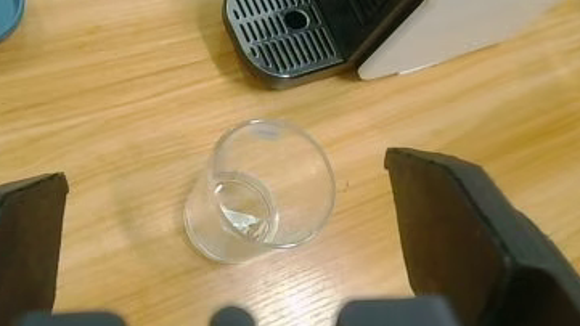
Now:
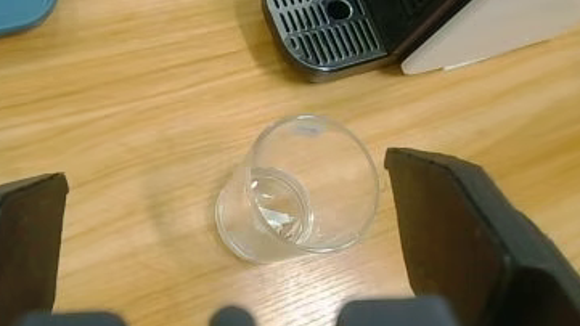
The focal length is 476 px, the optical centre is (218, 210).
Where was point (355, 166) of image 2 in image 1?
[315, 167]
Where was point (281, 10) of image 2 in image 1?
[241, 21]
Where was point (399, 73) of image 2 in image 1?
[356, 78]
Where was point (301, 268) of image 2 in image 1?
[268, 267]
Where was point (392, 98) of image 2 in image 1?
[351, 103]
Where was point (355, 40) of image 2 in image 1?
[313, 49]
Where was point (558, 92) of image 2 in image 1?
[508, 92]
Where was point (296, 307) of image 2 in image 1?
[265, 305]
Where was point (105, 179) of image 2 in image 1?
[74, 186]
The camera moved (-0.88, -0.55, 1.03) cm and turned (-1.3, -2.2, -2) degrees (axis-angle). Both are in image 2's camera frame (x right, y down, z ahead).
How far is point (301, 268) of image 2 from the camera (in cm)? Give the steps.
Match in image 1: (268, 267)
Lens distortion: small
Corrected for the turn = (268, 267) rotated by (1.3, 2.2, 2) degrees = (285, 258)
Shift in x = 285 - 301 = -16 px
Pixels from centre = 285 - 218 = 67 px
Depth = (focal length * move right - pixels from centre * move ahead) / shift = (476 * (-0.88) - 67 * 1.03) / (-16) = (-418.88 - 69.01) / (-16) = -487.89 / (-16) = 30.5 cm
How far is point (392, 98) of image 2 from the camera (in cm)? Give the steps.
Match in image 1: (351, 103)
Lens distortion: small
Corrected for the turn = (351, 103) rotated by (1.3, 2.2, 2) degrees = (376, 95)
Shift in x = 376 - 392 = -16 px
Pixels from centre = 376 - 218 = 158 px
Depth = (focal length * move right - pixels from centre * move ahead) / shift = (476 * (-0.88) - 158 * 1.03) / (-16) = (-418.88 - 162.74) / (-16) = -581.62 / (-16) = 36.4 cm
